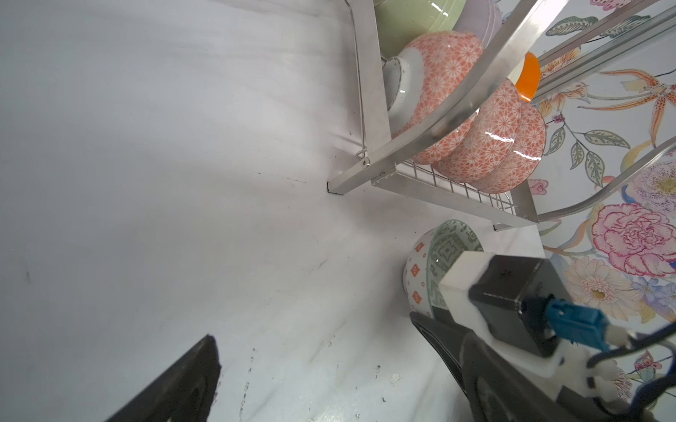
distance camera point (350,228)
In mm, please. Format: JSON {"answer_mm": 253}
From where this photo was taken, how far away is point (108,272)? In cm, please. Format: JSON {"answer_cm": 13.9}
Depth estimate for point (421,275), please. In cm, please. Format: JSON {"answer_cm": 22.1}
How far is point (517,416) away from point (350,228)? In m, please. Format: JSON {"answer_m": 0.193}
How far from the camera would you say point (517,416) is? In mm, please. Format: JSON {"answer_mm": 66}
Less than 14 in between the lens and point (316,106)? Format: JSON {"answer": true}
